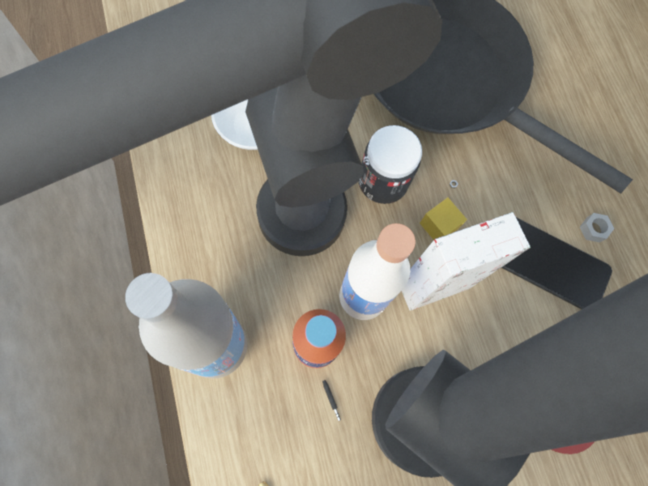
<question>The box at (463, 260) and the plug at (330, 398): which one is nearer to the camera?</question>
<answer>The box</answer>
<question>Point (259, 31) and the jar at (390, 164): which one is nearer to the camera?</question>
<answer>Point (259, 31)</answer>
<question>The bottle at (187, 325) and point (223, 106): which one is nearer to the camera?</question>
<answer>Point (223, 106)</answer>
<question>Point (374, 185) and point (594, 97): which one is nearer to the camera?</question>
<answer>Point (374, 185)</answer>
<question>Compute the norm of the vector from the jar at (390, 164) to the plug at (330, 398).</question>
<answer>27.9 cm</answer>
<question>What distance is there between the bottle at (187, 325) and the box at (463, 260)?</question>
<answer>25.0 cm</answer>
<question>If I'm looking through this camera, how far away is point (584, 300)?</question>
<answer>66.7 cm</answer>
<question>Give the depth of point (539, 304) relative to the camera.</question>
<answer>67.1 cm</answer>
